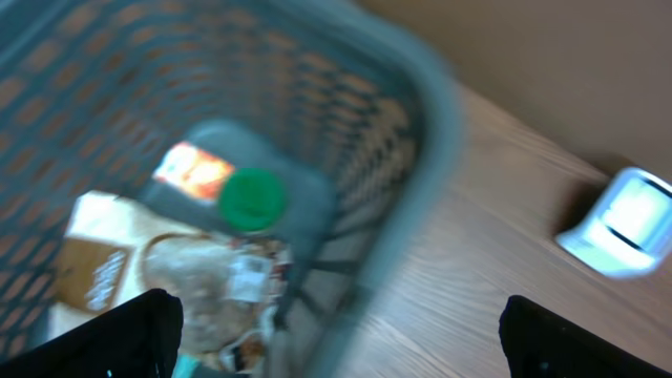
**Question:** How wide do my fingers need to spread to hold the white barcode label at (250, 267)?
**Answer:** 3.9 cm

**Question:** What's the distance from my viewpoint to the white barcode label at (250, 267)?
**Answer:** Somewhere near 38.1 cm.

